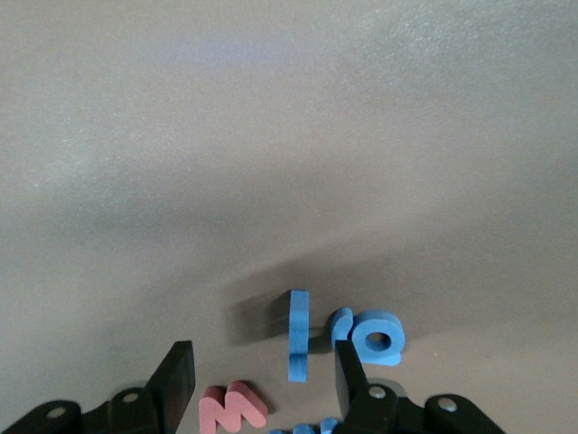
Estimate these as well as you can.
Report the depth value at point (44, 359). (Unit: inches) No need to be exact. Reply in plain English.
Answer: The distance from the camera to point (44, 359) is 8 inches.
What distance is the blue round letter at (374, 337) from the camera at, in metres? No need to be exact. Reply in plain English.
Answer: The blue round letter at (374, 337) appears at a camera distance of 0.17 metres.
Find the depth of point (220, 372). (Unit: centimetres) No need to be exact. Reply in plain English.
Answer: The z-distance from the camera to point (220, 372) is 18 centimetres.
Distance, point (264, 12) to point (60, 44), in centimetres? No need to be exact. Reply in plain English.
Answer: As the crow flies, point (264, 12) to point (60, 44) is 8 centimetres.
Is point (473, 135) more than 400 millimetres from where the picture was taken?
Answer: No.
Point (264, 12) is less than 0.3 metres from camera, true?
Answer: Yes.
